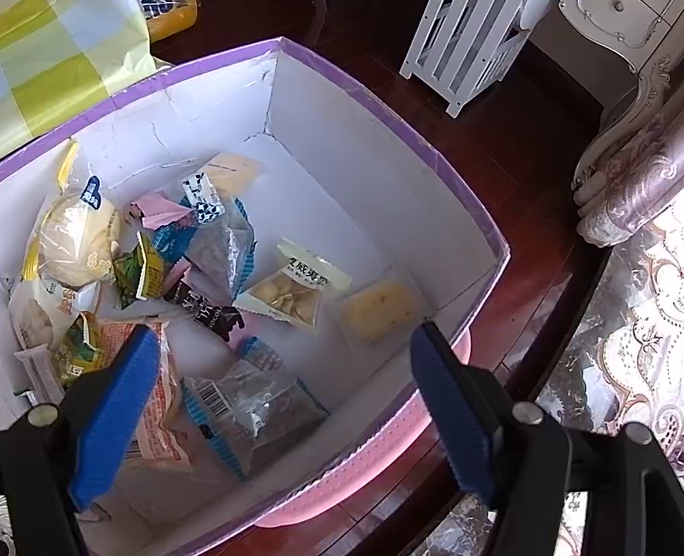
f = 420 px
I'd like the distance from the camera to pixel <139, 381>. Use mm. Answer: 94 mm
How much distance separates the camera from pixel <392, 531>, in mm? Answer: 717 mm
From this vantage point, how far off is pixel <216, 22>, in mm? Answer: 1085 mm
the camera and pixel <275, 450> less than 100 mm apart? Answer: No
Report the depth value at pixel <619, 154>. Use mm. Answer: 899 mm
